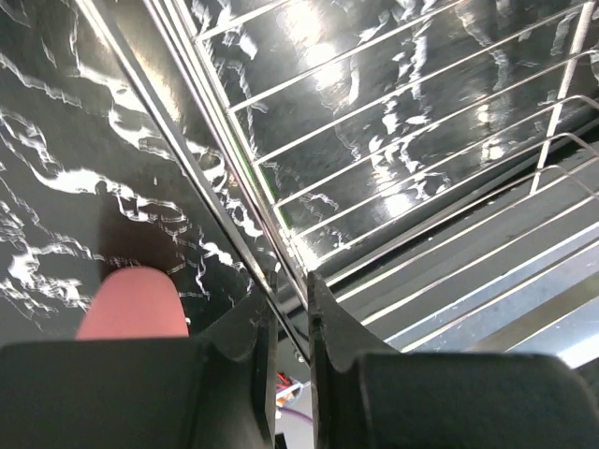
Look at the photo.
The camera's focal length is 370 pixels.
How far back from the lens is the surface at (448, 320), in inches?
I'd say 17.0 in.
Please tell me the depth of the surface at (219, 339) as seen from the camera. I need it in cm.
7.6 cm.
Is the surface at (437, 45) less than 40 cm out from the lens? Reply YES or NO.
YES
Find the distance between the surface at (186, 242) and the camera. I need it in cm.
Approximately 26.6 cm.
